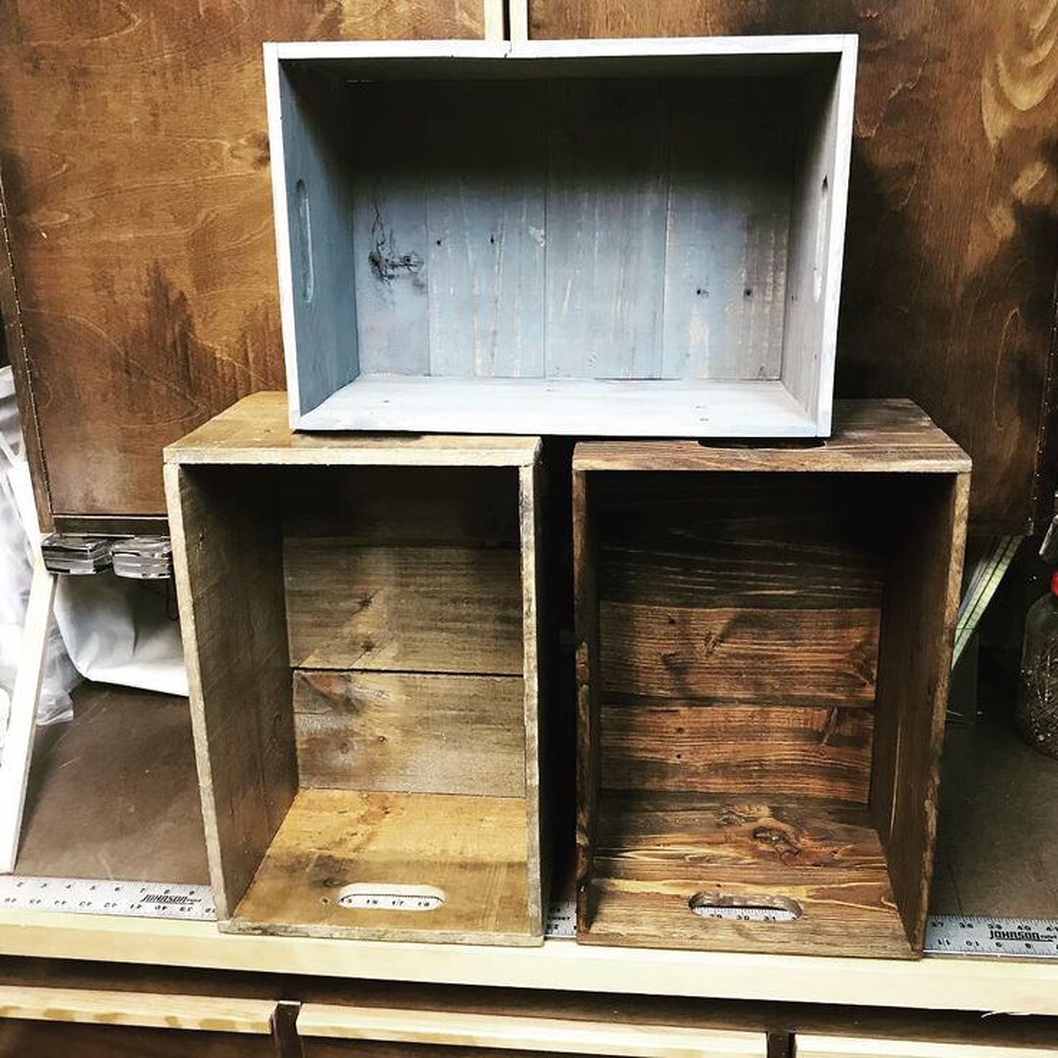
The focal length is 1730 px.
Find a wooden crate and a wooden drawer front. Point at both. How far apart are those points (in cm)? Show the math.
Wooden crate: at (562, 235), depth ≈ 159.4 cm
Wooden drawer front: at (505, 1034), depth ≈ 150.8 cm
Difference in the image plane ≈ 71.2 cm
Depth difference = 159.4 − 150.8 = 8.6 cm
Straight-line distance = √(difference in the image plane² + depth difference²) = √(71.2² + 8.6²) = 71.7 cm
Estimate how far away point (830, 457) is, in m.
1.38
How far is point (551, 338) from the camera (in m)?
1.62
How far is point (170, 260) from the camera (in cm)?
161.7
